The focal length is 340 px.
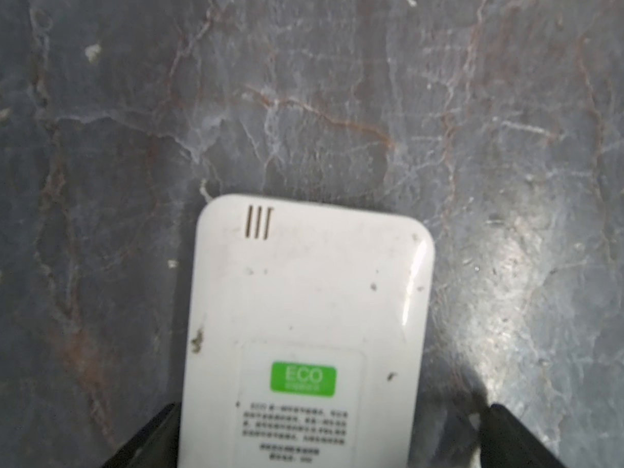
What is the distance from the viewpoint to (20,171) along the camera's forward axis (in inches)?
3.86

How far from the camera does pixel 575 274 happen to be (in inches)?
3.60

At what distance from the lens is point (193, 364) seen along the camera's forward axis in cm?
8.3

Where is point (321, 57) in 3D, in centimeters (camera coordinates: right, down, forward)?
(0.3, -4.4, 9.1)

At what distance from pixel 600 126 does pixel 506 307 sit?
0.052 meters

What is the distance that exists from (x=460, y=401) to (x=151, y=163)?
4.19 inches

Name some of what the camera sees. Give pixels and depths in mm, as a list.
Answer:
- white remote control [301, 306]: 81 mm

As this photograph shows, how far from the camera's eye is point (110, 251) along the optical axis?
0.098 meters

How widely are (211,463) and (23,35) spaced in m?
0.114

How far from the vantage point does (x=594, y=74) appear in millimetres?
88

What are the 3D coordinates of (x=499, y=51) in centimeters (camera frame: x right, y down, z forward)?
(5.0, -4.5, 8.9)

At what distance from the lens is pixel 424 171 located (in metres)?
0.092

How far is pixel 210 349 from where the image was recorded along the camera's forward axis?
0.083m

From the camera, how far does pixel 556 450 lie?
0.095m

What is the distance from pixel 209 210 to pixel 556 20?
0.101 metres

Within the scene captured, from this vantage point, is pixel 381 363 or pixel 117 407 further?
pixel 117 407
